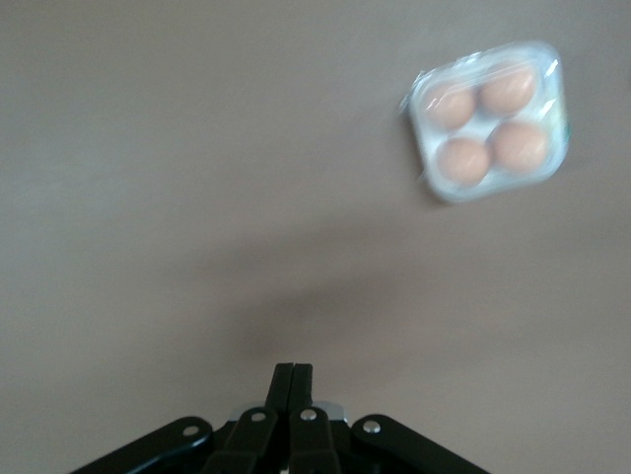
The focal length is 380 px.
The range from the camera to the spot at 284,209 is 0.368 metres.
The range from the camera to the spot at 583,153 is 0.325 metres.
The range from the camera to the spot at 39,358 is 0.449 metres.
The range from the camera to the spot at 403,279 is 0.372 metres.
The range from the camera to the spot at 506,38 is 0.310 metres.
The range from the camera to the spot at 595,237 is 0.340 metres.
